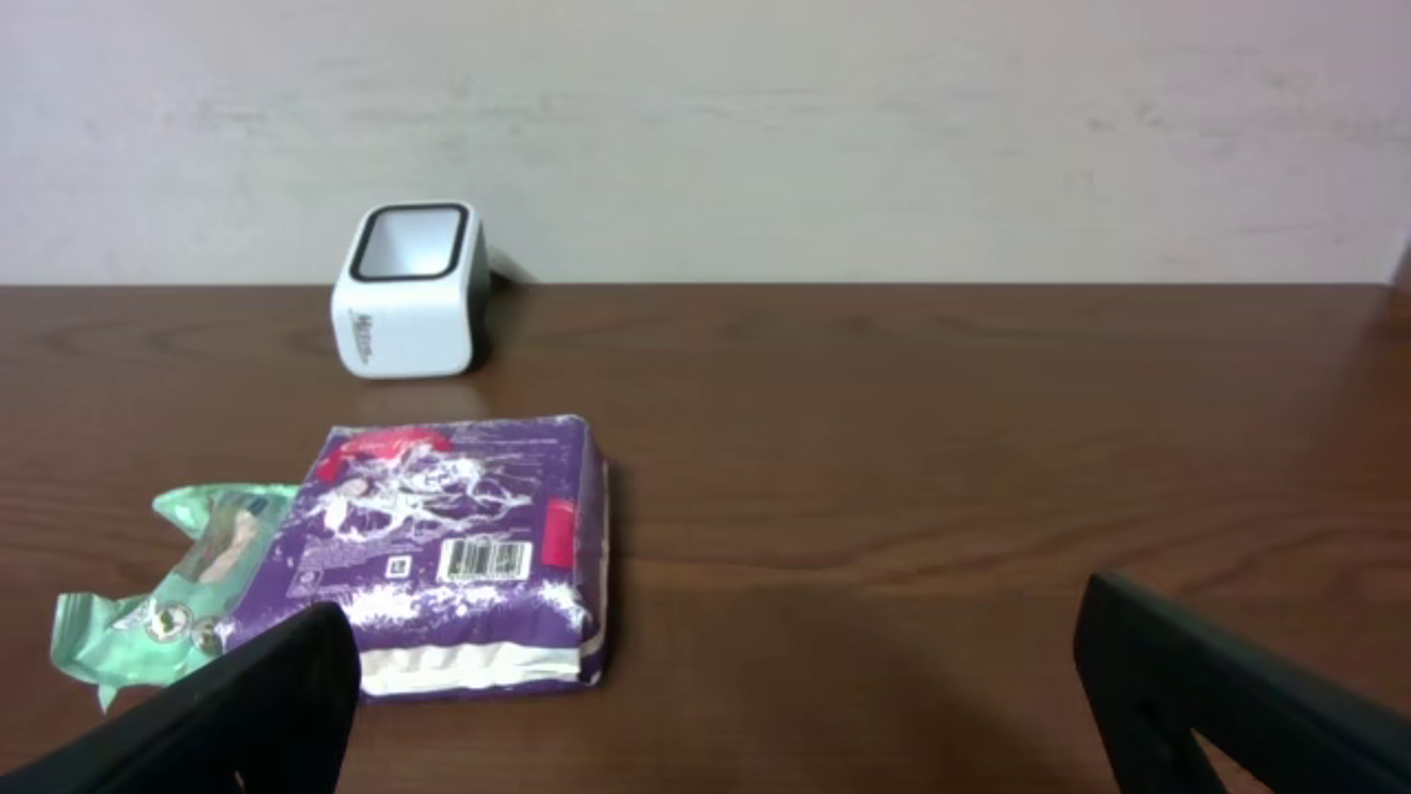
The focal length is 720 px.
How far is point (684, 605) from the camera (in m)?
0.309
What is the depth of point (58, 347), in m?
0.531
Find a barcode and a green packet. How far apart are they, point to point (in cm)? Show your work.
Barcode: pixel (477, 561), depth ~ 25.4 cm
Green packet: pixel (135, 640), depth ~ 24.8 cm
Gap in the image plane ~ 12.1 cm
Depth gap = 25.4 - 24.8 = 0.6 cm
Straight-line distance = sqrt(gap in the image plane**2 + depth gap**2) = sqrt(12.1**2 + 0.6**2) = 12.1 cm
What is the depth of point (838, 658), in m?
0.283
